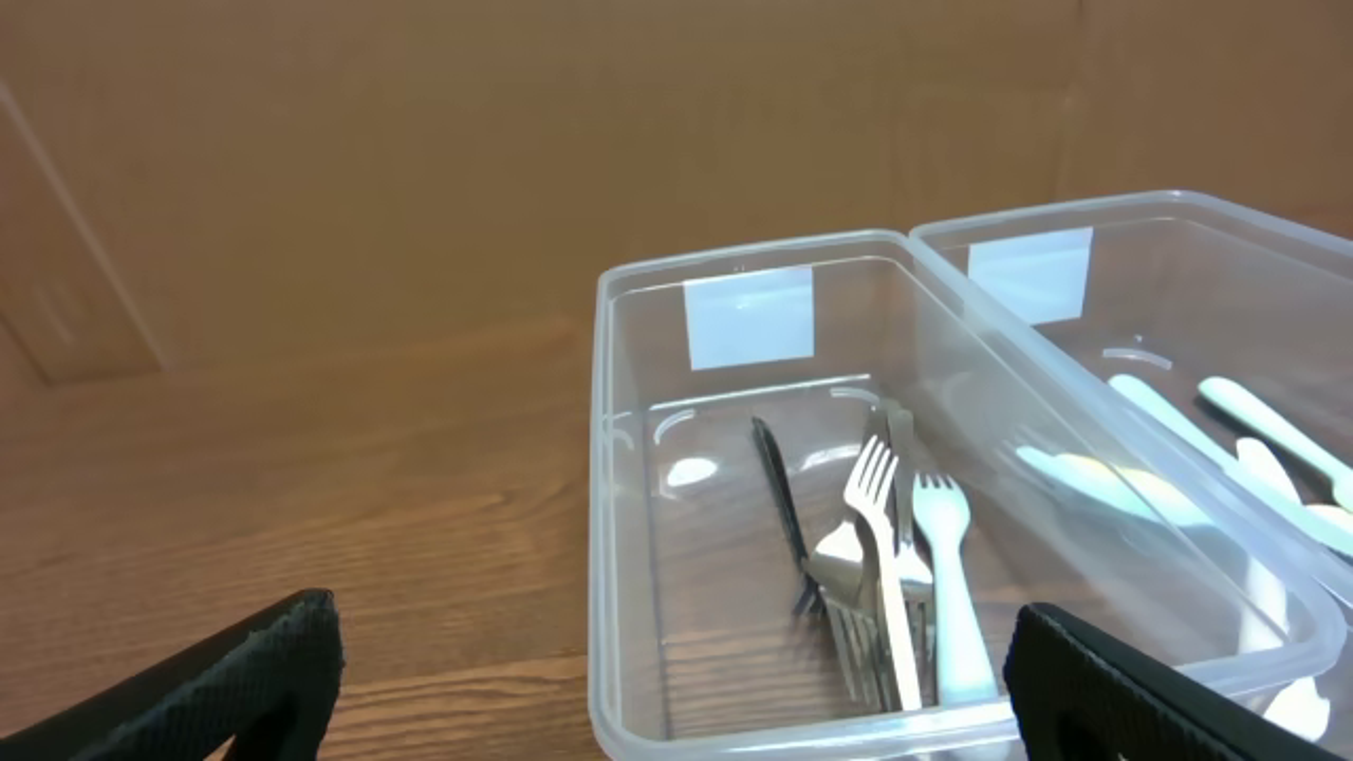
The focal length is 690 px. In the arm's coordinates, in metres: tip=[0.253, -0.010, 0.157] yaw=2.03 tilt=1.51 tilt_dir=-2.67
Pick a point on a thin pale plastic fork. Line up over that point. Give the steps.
Thin pale plastic fork: at (876, 466)
Spot straight below the gripper: below the picture
Error right in the picture ≈ 0.088 m
Error up in the picture ≈ 0.226 m
Picture right, in the arm's axes = (cos(yaw), sin(yaw)) = (cos(2.03), sin(2.03)) = (-0.443, 0.896)
Picture up, in the arm's axes = (-sin(yaw), cos(yaw)) = (-0.896, -0.443)
Move = error right × picture right + error up × picture up = 0.088 × (-0.443, 0.896) + 0.226 × (-0.896, -0.443) = (-0.241, -0.021) m
Target = tip + move = (0.253, -0.010) + (-0.241, -0.021) = (0.012, -0.031) m
Length of the move = √((-0.241)² + (-0.021)²) = 0.242 m
Already lined up (within 0.02 m)? 0.242 ≥ 0.02, so no
